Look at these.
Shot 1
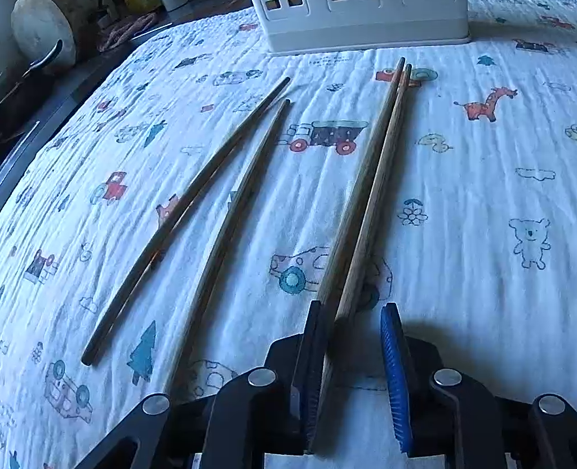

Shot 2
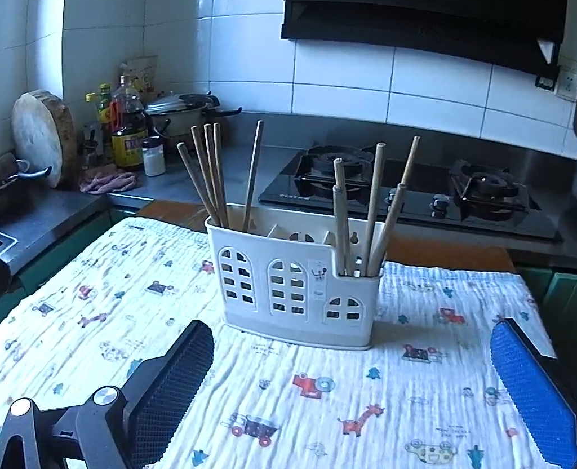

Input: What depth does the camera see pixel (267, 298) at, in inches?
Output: 15.4 in
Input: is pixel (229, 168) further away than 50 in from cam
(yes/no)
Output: no
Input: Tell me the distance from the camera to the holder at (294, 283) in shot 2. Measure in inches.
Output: 14.5 in
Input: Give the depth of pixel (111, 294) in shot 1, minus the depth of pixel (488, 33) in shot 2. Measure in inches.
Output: -24.3 in
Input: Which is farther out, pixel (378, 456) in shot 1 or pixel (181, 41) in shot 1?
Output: pixel (181, 41) in shot 1
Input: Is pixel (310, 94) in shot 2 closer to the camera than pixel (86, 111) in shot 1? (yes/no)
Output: no
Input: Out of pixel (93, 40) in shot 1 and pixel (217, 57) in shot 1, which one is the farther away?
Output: pixel (93, 40) in shot 1
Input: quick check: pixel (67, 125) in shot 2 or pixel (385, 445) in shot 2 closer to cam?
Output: pixel (385, 445) in shot 2
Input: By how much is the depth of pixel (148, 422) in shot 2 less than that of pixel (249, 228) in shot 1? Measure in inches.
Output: 4.2 in
